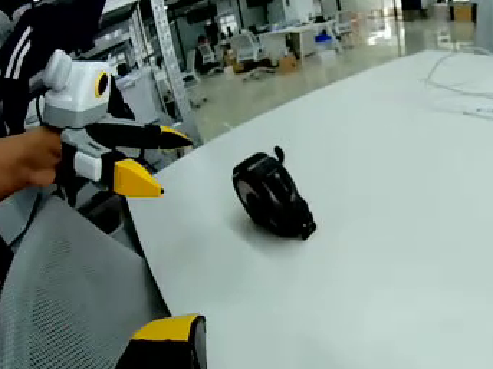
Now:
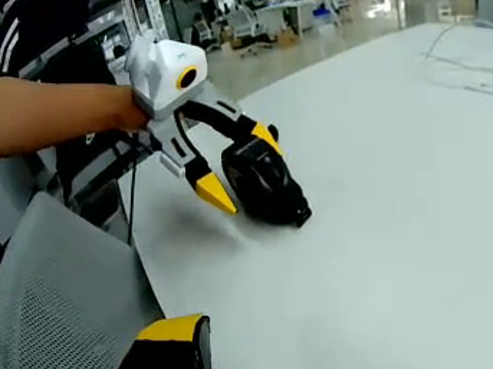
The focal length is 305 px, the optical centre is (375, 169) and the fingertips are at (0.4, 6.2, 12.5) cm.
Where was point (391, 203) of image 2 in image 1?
[391, 219]
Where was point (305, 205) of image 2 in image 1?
[311, 220]
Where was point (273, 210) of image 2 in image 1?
[281, 223]
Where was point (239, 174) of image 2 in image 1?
[250, 189]
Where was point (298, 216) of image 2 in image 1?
[303, 229]
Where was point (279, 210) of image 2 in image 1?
[286, 224]
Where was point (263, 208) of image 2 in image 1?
[271, 222]
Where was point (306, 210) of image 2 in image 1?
[311, 224]
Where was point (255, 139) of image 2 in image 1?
[265, 157]
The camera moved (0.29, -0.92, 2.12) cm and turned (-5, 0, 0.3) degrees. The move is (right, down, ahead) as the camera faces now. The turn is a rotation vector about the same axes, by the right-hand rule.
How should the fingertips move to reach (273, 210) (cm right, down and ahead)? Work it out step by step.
Same point in image 1: (281, 223)
Lens distortion: too large to triangulate
Depth ≈ 30.0 cm
Right of the camera ≈ -10.5 cm
Down from the camera ≈ 4.2 cm
From the fingertips = (right, down, depth) - fingertips = (-10.5, 4.2, 30.0) - (0.4, 6.2, 12.5) = (-10.9, -2.0, 17.5) cm
If I closed now, would that point be between the fingertips? no
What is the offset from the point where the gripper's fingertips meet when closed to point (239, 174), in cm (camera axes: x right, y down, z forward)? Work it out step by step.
Same point in image 1: (250, 189)
Lens distortion: too large to triangulate
Depth ≈ 29.2 cm
Right of the camera ≈ -14.0 cm
Down from the camera ≈ 0.5 cm
From the fingertips = (right, down, depth) - fingertips = (-14.0, 0.5, 29.2) - (0.4, 6.2, 12.5) = (-14.4, -5.7, 16.7) cm
If I closed now, would that point be between the fingertips? no
